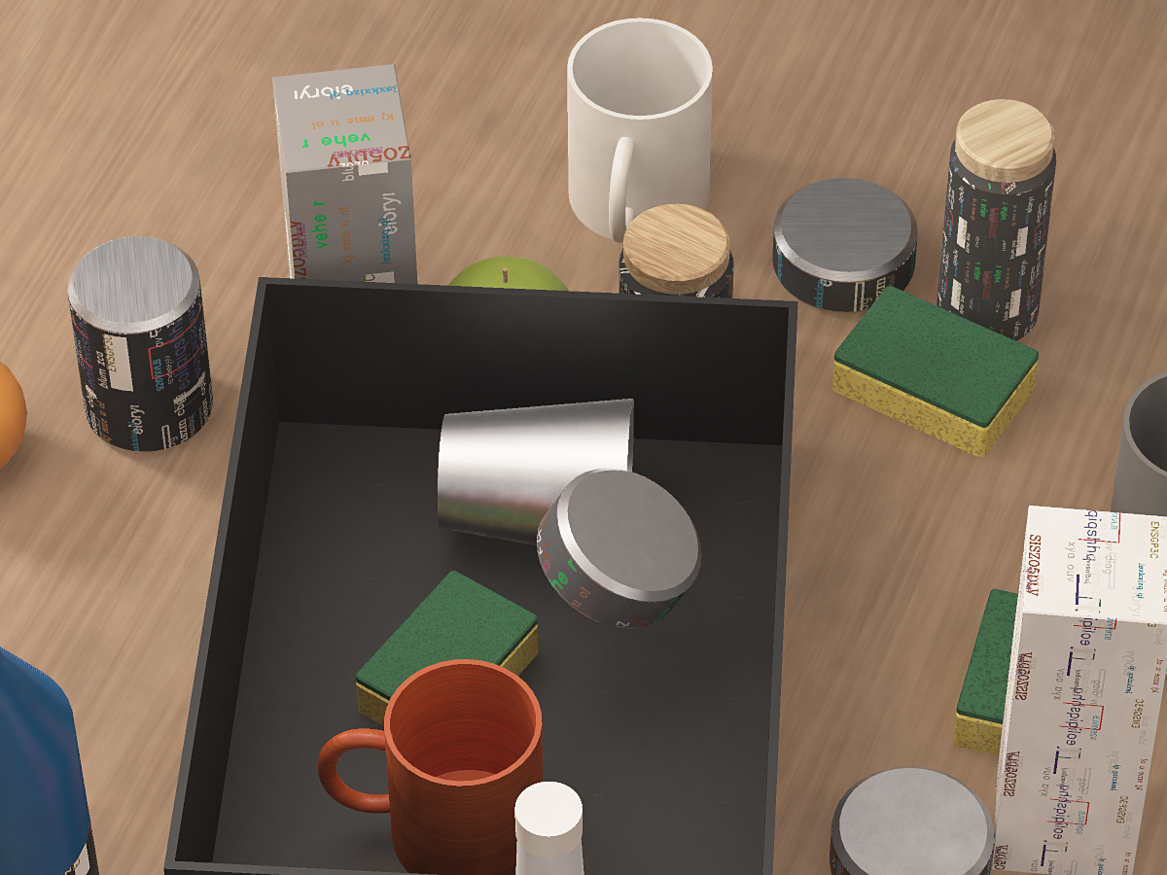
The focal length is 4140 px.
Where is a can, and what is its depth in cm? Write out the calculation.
Pixel: (618, 548)
Edge pixels: (556, 500), (681, 596)
Size in pixels = √((681 − 556)² + (596 − 500)²) = 158 px
True size ≈ 8.4 cm
Depth = focal length × true size ÷ size in pixels = 4140 × 8.4 ÷ 158 = 220.1 cm
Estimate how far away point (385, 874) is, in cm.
203.9
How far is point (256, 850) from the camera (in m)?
2.19
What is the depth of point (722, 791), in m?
2.21
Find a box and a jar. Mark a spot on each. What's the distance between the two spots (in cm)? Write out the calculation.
Box: pixel (345, 176), depth ≈ 226.9 cm
Jar: pixel (998, 216), depth ≈ 233.7 cm
Offset in the image plane ≈ 36.5 cm
Depth offset = 233.7 − 226.9 = 6.8 cm
Straight-line distance = √(offset in the image plane² + depth offset²) = √(36.5² + 6.8²) = 37.1 cm
